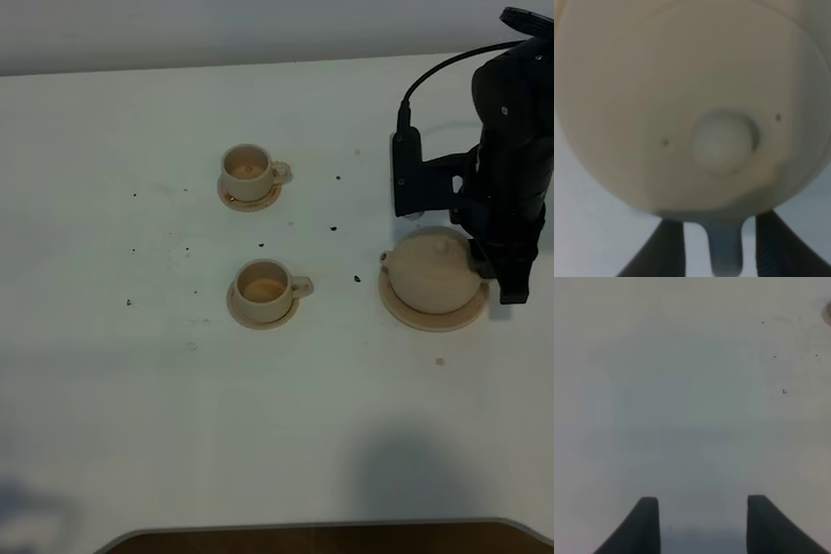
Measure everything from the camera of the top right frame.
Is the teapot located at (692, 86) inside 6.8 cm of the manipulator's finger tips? Yes
